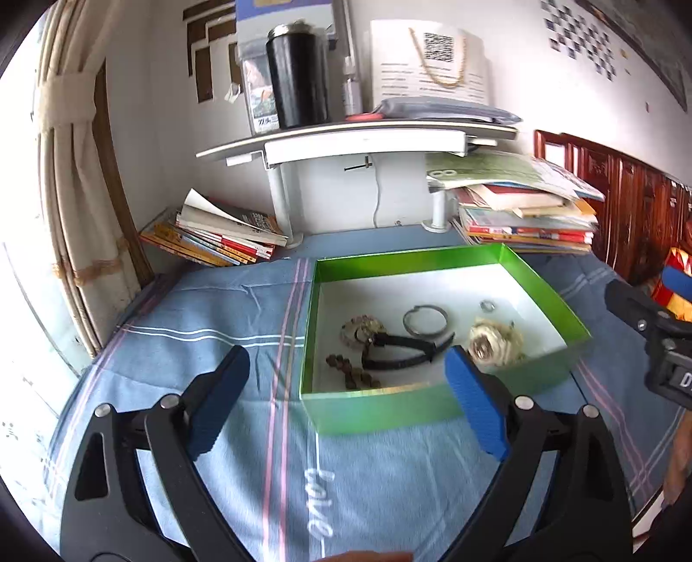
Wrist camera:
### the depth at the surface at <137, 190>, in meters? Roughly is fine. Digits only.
0.43

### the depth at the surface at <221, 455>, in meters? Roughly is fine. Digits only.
0.19

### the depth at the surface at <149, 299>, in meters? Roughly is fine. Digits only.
0.43

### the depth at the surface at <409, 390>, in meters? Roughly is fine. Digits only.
0.17

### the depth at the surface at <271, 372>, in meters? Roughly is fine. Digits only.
0.29

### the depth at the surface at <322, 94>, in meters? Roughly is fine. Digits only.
0.30

